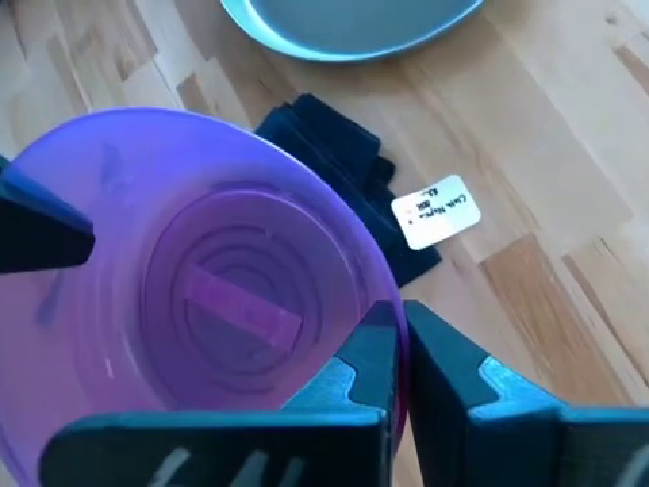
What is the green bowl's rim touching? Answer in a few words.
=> The bowl is purple; the gripper's jaws.
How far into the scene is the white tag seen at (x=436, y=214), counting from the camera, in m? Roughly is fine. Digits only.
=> 0.28
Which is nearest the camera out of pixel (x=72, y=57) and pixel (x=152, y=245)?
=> pixel (x=152, y=245)
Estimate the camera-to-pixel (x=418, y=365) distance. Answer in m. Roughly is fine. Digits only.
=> 0.08
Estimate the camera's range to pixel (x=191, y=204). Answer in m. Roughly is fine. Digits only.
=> 0.13
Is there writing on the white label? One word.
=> Yes
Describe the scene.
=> A gripper holds the rim of a translucent purple bowl over a light wooden surface. Beside the bowl lies a dark folded item with a white label that has handwriting on it. Part of a teal-rimmed dish or tray is visible at the top.
